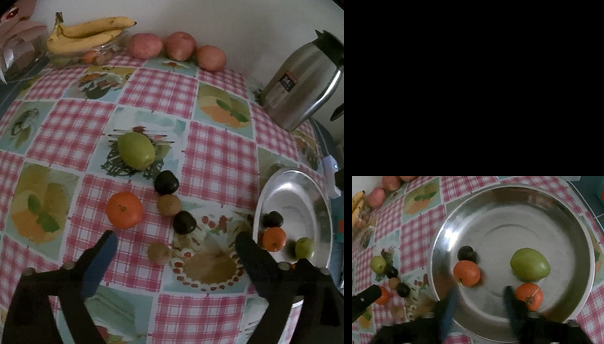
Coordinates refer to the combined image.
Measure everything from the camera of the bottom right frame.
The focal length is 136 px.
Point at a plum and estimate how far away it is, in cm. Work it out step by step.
Pixel: (466, 253)
Edges: (457, 252), (477, 255)
Span in pixels = √((477 − 457)² + (255 − 252)²) = 20 px
True span ≈ 2.8 cm
Distance from the camera = focal length × true span / span in pixels = 136 × 2.8 / 20 = 19.0 cm
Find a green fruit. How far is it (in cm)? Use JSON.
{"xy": [530, 264], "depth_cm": 14.8}
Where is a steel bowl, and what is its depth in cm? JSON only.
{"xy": [524, 200], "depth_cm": 19.8}
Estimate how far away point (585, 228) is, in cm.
13.9
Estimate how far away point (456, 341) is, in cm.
17.0
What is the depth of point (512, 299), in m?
0.09
